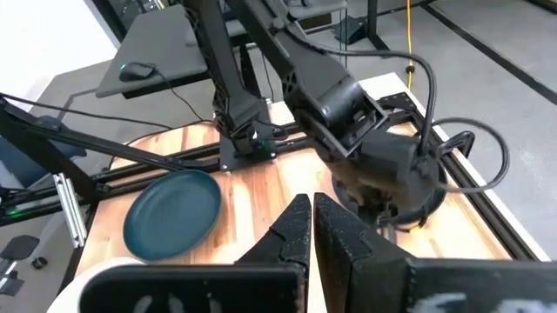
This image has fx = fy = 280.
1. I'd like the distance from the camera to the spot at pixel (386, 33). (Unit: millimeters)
2557 millimeters.
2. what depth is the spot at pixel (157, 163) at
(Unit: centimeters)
60 centimeters.
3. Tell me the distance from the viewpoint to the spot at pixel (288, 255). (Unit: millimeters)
61 millimeters.
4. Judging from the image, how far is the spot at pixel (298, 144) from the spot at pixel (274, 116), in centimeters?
13 centimeters.
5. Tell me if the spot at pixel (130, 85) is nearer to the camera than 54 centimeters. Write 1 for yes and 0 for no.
0
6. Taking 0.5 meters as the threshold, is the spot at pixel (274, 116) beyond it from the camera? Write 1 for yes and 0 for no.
1
